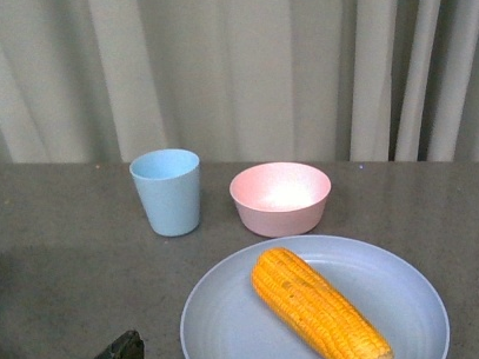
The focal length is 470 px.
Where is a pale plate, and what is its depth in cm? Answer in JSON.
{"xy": [228, 354], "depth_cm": 38.7}
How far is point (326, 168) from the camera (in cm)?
69.5
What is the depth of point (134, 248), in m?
0.53
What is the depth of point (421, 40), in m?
0.60
